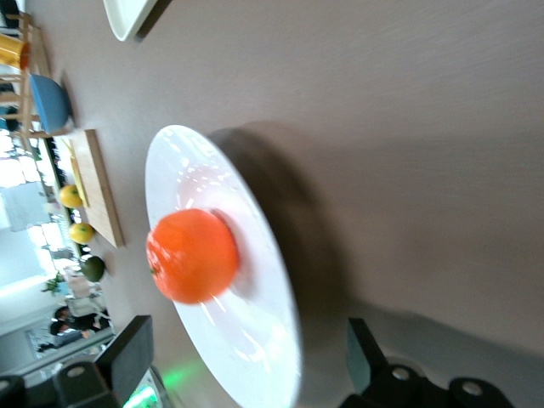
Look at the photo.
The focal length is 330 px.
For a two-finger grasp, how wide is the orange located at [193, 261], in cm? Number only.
6.3
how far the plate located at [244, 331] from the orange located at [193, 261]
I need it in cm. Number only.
8.3
